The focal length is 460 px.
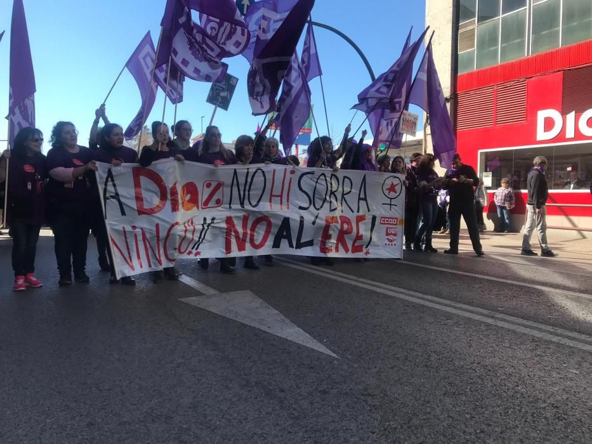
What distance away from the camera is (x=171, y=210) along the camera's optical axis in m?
5.54

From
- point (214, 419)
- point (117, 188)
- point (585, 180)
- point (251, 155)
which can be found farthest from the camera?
point (585, 180)

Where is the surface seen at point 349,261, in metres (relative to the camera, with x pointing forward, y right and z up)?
(7.21, 0.84, -0.63)

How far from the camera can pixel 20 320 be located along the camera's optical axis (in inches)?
161

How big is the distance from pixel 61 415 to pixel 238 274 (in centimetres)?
367

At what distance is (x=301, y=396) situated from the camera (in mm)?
2602

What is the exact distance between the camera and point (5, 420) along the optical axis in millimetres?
2369

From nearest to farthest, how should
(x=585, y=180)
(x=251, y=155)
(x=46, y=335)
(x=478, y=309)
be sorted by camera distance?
(x=46, y=335) → (x=478, y=309) → (x=251, y=155) → (x=585, y=180)

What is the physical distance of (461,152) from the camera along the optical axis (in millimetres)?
16188

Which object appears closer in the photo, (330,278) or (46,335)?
(46,335)

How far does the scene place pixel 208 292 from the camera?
5039mm

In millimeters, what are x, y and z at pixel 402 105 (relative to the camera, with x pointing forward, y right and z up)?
(7742, 1814, 1981)

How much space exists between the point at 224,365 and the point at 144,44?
22.0 feet

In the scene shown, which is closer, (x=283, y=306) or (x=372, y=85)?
(x=283, y=306)

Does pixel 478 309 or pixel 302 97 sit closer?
pixel 478 309

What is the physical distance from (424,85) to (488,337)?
5.27 m

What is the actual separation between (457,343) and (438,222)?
9849 millimetres

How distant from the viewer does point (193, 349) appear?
10.9 ft

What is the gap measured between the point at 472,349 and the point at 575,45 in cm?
1311

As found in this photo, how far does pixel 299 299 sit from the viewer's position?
473 cm

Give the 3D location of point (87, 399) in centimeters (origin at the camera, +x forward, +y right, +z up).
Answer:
(259, -119, -101)

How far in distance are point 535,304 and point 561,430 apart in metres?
2.63

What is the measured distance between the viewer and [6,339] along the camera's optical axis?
11.8ft
